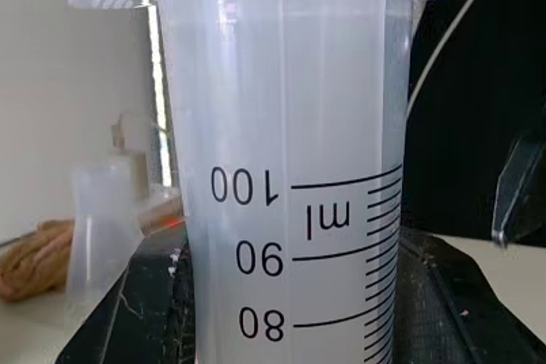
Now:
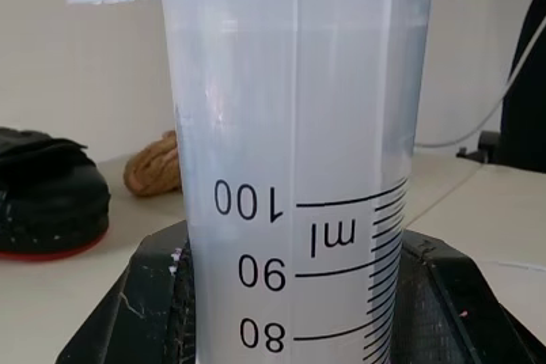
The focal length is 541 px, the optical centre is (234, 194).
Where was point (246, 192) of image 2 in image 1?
moved
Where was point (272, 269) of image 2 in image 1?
moved
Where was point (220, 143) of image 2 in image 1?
moved
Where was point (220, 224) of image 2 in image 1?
moved
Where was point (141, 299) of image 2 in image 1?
on the gripper
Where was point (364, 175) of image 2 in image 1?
moved
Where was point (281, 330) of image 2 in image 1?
moved
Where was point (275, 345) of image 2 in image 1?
moved
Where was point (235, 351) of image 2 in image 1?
moved
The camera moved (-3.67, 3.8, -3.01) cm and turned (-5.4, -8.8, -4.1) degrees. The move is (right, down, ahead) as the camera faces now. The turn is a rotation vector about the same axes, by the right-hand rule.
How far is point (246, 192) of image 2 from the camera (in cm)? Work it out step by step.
In image 1: it moved, so can't triangulate
Depth ≈ 7.2 cm
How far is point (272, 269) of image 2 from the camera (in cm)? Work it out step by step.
In image 1: it moved, so can't triangulate
Depth ≈ 7.4 cm
